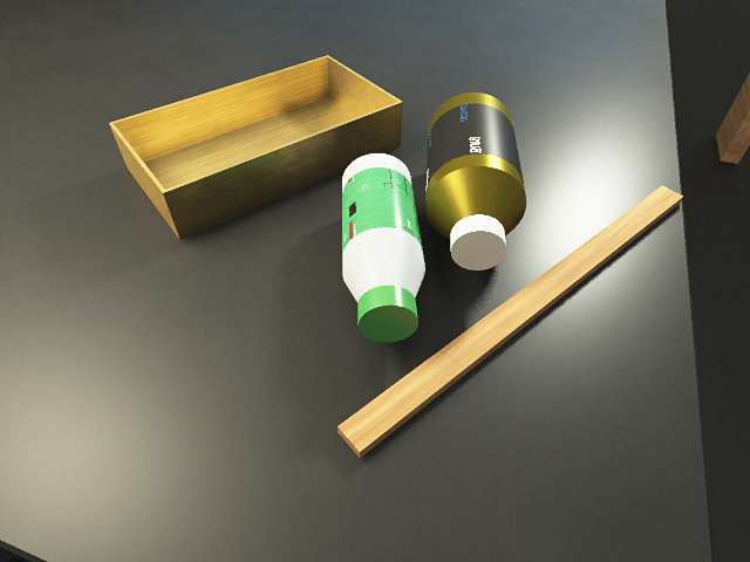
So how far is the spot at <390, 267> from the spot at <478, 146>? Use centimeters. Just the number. 9.7
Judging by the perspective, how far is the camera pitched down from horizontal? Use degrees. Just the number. 47
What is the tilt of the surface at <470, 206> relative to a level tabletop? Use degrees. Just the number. 39
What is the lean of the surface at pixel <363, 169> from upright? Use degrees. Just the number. 68
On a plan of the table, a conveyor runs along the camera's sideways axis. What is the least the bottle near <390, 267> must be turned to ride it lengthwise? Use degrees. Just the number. 87
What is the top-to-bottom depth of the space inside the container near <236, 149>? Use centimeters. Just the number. 3.5
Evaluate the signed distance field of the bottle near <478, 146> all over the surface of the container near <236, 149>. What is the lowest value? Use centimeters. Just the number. 3.1
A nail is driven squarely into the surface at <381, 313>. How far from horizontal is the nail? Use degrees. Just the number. 1
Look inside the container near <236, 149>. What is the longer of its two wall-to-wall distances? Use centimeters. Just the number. 17.8
